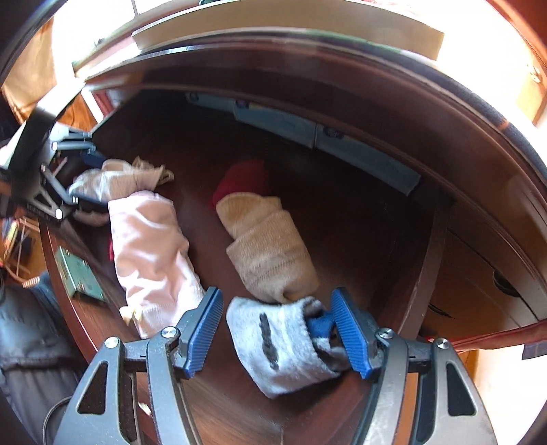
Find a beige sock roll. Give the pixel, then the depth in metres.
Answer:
(270, 240), 0.143 metres

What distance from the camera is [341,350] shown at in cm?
10.2

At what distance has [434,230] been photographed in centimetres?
10.8

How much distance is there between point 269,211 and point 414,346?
126 millimetres

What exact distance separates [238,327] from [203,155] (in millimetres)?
211

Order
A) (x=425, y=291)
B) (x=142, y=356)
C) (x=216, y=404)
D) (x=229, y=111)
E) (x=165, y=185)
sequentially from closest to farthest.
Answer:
(x=142, y=356) → (x=425, y=291) → (x=216, y=404) → (x=165, y=185) → (x=229, y=111)

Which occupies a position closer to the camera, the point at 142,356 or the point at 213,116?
the point at 142,356

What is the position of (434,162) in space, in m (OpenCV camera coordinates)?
(0.090, -0.042, 0.089)

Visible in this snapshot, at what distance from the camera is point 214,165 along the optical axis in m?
0.24

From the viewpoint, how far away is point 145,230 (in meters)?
0.15

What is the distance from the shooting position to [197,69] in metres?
0.12

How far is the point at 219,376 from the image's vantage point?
0.462 feet

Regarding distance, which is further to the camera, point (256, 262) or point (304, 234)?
point (304, 234)

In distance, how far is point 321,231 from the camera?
7.59 inches

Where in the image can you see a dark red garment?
[243,178]

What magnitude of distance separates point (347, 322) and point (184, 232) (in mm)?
174

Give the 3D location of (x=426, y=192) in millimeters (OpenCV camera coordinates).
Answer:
(146, -42, 162)

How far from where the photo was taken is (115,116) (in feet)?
0.68

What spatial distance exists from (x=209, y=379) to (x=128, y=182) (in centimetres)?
22.0
